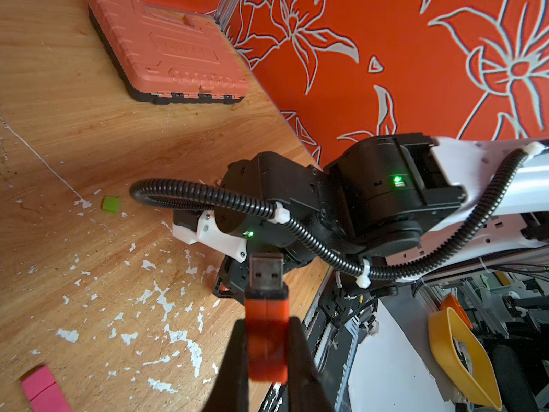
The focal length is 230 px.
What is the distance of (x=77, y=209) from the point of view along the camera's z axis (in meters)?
0.28

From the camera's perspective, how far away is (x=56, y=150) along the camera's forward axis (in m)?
0.29

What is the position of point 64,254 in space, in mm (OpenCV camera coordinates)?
(-237, 51, 257)

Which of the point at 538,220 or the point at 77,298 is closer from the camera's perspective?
the point at 538,220

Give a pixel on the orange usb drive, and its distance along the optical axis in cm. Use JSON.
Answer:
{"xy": [266, 303], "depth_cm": 8.5}

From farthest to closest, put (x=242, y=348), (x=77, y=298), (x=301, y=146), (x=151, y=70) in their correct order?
1. (x=301, y=146)
2. (x=151, y=70)
3. (x=77, y=298)
4. (x=242, y=348)

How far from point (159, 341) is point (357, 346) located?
1.301ft

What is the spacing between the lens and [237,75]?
523mm

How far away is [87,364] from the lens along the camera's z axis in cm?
23.5

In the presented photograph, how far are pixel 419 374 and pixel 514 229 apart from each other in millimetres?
553

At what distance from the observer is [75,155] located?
11.96 inches

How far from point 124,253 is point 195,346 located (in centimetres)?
14.5

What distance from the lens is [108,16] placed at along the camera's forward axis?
375 mm

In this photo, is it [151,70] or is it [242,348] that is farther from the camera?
[151,70]

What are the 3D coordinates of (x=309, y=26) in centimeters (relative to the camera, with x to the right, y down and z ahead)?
(9.8, -47.3, 63.8)

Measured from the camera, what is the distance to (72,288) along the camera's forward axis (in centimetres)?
25.0

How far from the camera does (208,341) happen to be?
31.4 cm

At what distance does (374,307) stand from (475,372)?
45.9 centimetres
